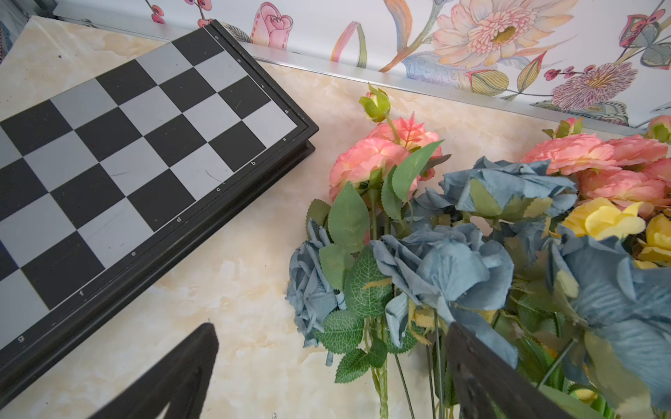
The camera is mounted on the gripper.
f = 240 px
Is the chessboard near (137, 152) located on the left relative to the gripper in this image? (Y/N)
Y.
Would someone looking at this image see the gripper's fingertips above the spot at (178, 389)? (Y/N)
Y.
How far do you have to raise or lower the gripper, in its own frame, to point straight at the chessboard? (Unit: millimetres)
up 37
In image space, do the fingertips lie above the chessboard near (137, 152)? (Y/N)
N.
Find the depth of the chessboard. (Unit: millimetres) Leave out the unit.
190
